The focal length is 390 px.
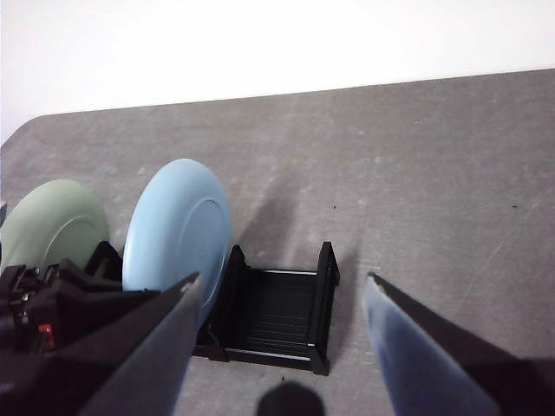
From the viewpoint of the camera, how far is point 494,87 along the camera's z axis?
63.3cm

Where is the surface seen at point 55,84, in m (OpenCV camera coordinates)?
(-0.498, -0.268, 0.857)

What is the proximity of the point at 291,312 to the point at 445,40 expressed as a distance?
0.501 metres

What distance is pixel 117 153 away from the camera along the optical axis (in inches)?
29.83

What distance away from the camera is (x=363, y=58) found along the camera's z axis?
0.686 m

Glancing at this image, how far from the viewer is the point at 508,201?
19.39 inches

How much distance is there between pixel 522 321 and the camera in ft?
1.312

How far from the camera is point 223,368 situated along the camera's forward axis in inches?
17.43

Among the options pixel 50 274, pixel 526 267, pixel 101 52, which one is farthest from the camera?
pixel 101 52

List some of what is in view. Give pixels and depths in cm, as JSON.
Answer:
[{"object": "plate rack", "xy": [277, 316], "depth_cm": 46.2}, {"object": "green plate", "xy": [52, 225], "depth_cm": 41.3}, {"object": "blue plate", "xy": [178, 235], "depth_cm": 32.2}]

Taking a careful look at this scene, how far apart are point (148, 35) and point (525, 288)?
0.722m

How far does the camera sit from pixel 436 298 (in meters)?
0.436

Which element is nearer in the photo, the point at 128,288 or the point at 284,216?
the point at 128,288

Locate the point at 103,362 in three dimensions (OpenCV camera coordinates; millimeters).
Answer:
(-34, 29, 74)

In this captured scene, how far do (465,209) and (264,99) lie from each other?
1.425 feet

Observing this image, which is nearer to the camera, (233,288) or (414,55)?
(233,288)

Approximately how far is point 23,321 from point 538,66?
0.764 meters

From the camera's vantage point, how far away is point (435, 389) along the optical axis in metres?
0.085
